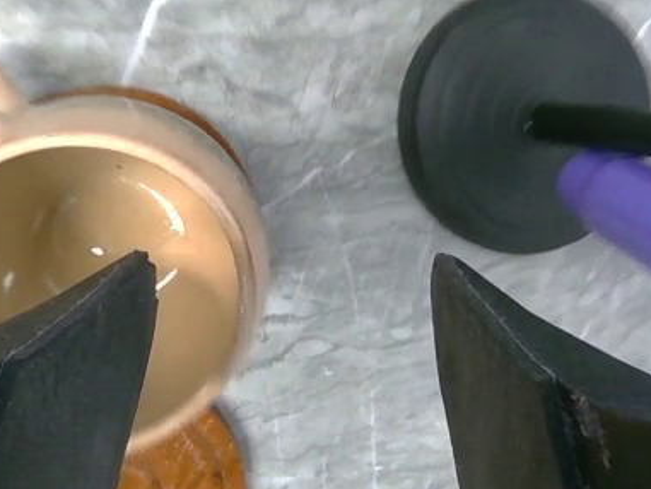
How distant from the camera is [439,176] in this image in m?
0.27

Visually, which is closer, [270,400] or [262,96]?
[262,96]

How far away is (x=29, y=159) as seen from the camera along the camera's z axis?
0.630 feet

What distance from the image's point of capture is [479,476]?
10.9 cm

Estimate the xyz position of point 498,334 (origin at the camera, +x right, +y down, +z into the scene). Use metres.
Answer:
(0.025, 0.013, 0.098)

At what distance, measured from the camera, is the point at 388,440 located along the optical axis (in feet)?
1.01

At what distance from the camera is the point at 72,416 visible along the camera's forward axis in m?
0.10

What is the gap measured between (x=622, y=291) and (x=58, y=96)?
0.26 meters

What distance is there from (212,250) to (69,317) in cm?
15.2

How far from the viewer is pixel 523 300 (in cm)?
31.1

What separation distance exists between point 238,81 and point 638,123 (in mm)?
144

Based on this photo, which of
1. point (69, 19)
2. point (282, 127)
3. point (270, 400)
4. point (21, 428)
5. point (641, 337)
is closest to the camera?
point (21, 428)

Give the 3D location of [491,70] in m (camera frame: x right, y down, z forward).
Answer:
(0.066, -0.069, 0.264)

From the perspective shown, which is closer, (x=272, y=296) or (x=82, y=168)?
(x=82, y=168)

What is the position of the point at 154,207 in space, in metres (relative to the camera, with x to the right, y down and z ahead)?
(-0.065, -0.014, 0.254)

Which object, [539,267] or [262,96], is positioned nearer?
[262,96]

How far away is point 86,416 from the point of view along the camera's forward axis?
0.11 meters

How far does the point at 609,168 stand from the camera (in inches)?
8.80

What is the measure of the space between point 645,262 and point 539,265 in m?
0.10

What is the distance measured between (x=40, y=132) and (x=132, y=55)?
0.10 meters

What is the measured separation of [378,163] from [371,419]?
113 millimetres

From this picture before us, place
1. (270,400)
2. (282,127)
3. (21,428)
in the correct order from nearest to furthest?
1. (21,428)
2. (282,127)
3. (270,400)

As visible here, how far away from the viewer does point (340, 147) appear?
27.4cm
